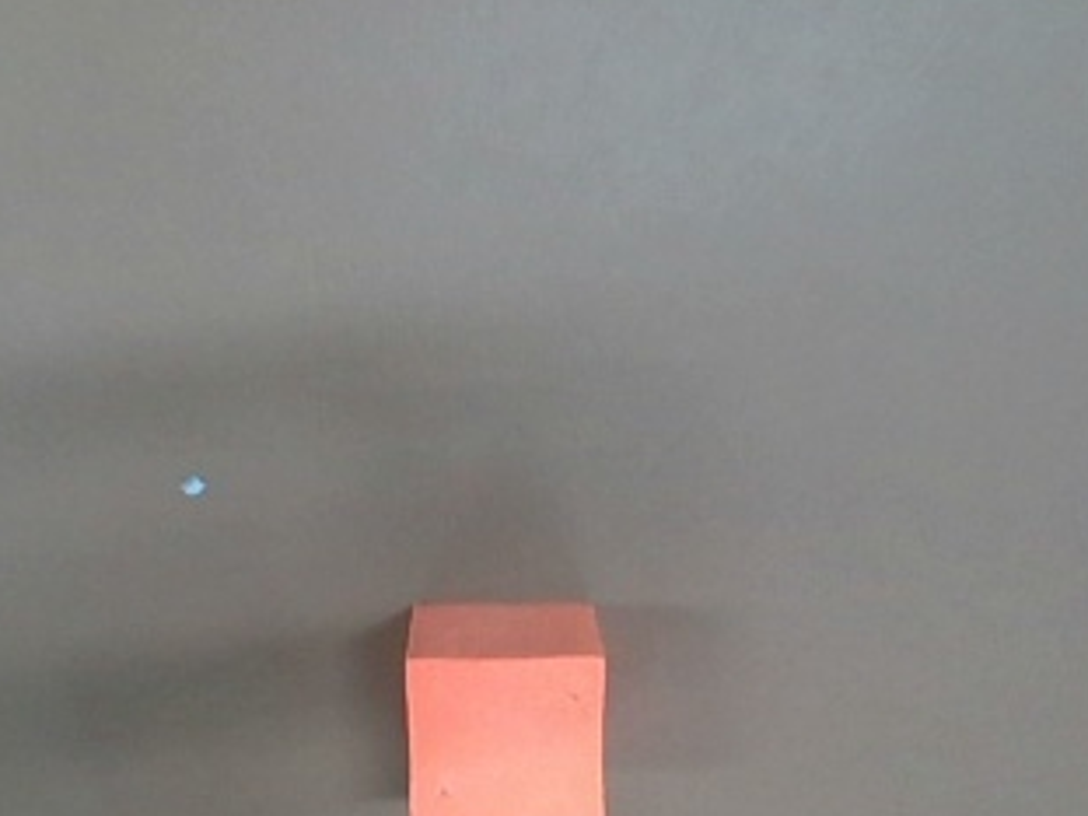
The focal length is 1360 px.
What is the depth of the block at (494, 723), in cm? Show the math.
True size ≈ 6.2 cm
Endpoints: (407, 723), (606, 723)
Apparent size = 606 − 407 = 199 px
Depth = focal length × true size / apparent size = 1360 × 6.2 / 199 = 42.4 cm
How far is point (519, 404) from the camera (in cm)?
46.2
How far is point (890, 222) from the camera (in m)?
0.450
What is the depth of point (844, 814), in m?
0.500
